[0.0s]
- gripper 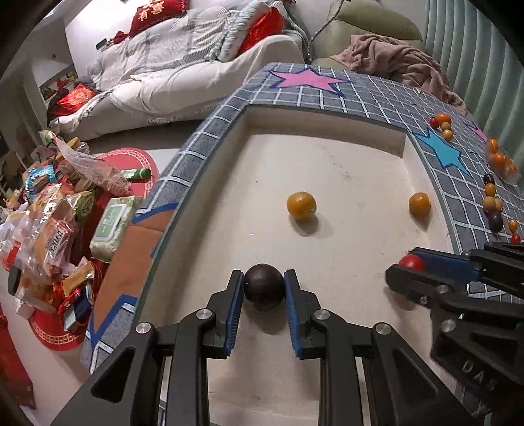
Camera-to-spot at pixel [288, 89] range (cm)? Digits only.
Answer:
32.7
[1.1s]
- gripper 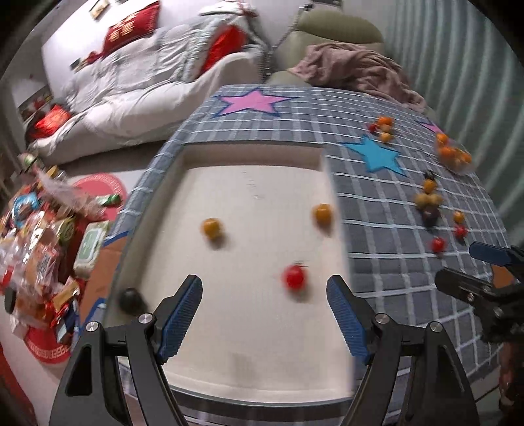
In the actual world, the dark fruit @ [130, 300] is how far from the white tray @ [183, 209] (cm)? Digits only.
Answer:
12.4
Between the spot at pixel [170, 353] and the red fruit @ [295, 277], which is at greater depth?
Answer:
red fruit @ [295, 277]
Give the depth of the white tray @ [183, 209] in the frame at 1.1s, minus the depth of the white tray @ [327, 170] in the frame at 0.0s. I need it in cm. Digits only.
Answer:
4.5
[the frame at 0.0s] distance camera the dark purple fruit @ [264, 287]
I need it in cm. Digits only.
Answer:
10.6
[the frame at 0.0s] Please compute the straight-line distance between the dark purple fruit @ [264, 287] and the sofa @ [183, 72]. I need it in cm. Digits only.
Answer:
126.1
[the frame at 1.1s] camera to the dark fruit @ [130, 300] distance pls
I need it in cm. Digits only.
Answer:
14.5
